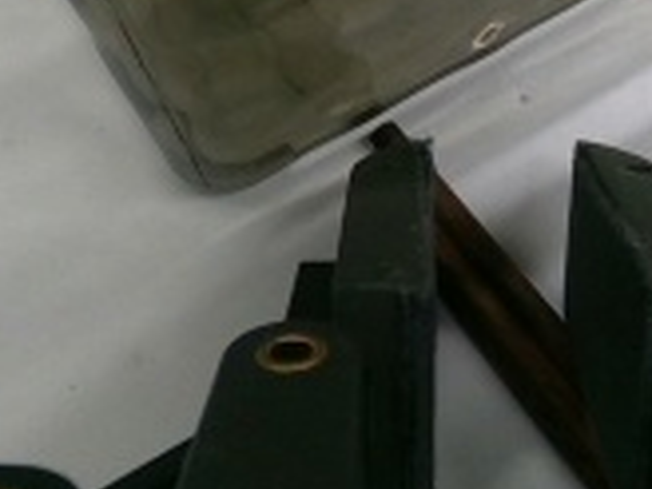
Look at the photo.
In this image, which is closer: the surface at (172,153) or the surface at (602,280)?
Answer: The surface at (602,280)
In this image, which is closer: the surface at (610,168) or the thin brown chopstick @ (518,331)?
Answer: The surface at (610,168)
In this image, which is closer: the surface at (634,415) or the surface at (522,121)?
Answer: The surface at (634,415)
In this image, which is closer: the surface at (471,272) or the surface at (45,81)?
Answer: The surface at (471,272)
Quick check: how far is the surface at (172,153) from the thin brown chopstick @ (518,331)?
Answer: 51 millimeters
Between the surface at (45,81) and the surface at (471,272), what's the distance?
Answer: 70 millimeters
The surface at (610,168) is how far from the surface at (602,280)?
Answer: 14 millimeters
